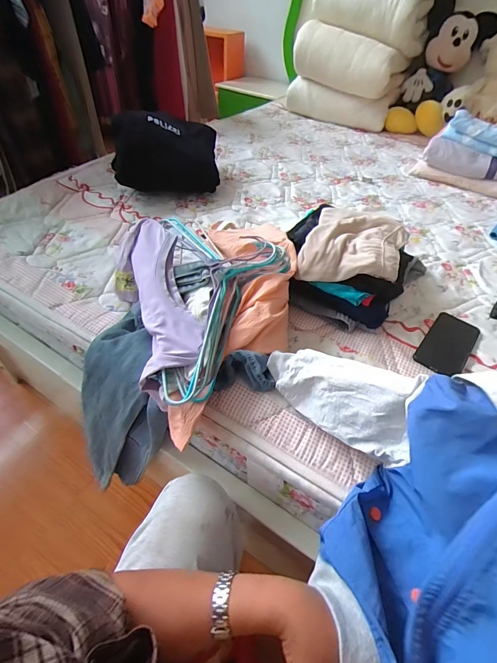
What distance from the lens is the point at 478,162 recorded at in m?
1.074

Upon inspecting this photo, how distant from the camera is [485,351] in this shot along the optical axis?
617 mm

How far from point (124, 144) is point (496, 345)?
2.971 ft

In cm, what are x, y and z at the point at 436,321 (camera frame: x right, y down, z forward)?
(36.3, -1.8, 65.1)

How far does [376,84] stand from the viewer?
4.245 ft

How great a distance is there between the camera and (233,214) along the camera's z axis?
85.4cm

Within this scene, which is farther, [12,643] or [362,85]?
[362,85]

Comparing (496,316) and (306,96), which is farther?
(306,96)

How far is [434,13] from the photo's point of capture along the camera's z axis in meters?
1.388

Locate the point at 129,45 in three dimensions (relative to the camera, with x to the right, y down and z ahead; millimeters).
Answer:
(-393, -940, 1103)

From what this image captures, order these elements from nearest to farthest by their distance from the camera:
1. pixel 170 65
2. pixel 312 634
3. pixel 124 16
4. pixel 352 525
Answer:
pixel 312 634, pixel 352 525, pixel 124 16, pixel 170 65

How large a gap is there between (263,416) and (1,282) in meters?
0.482

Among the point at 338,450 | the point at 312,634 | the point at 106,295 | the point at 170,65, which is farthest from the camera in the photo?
the point at 170,65

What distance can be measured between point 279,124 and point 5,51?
90.0cm

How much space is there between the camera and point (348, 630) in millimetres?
318

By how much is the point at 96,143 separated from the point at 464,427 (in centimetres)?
120.2

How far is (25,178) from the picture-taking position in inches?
33.80

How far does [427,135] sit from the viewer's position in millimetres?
1426

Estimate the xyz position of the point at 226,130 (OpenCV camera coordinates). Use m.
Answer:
(-0.081, -0.728, 1.216)

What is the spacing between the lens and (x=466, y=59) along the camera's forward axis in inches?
53.93

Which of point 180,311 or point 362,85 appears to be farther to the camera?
point 362,85

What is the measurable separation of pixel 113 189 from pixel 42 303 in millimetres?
424

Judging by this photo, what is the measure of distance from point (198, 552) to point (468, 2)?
7.003 ft
